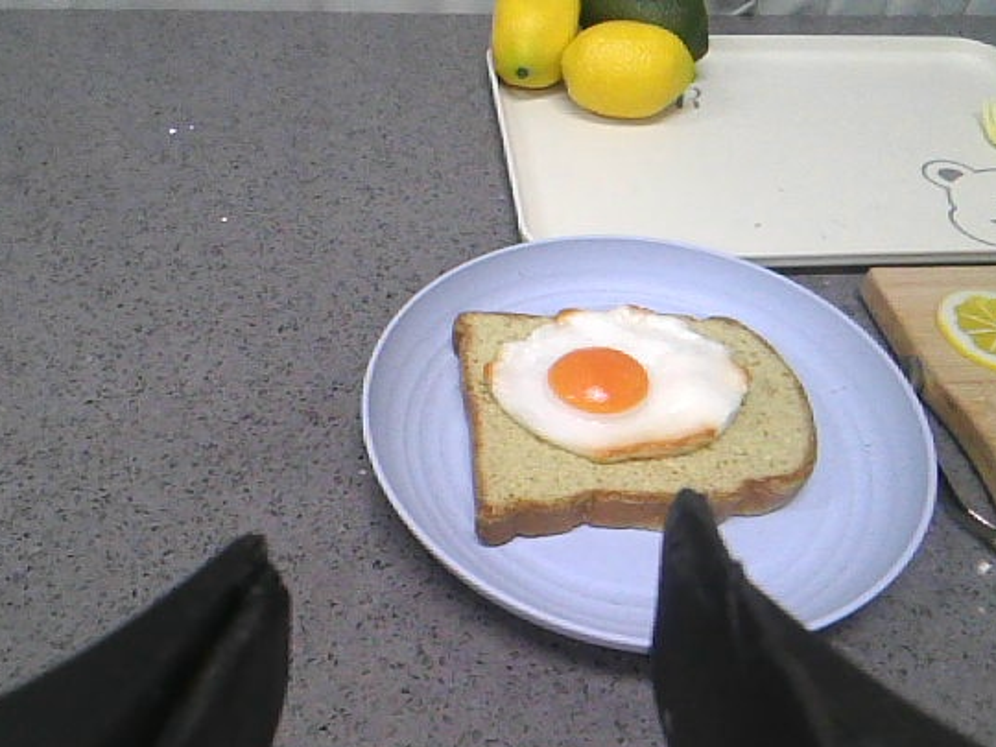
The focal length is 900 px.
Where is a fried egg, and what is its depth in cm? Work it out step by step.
Position in the image: (613, 386)
Opposite edges: (492, 392), (748, 375)
Apparent size = sqrt((748 - 492)**2 + (392 - 375)**2) = 257 px
True size ~ 10.6 cm
Depth = focal length * true size / apparent size = 900 * 10.6 / 257 = 37.1 cm
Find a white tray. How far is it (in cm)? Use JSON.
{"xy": [823, 148], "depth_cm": 57.5}
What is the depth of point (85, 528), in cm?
34.6
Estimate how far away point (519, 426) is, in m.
0.359
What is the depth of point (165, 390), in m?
0.401
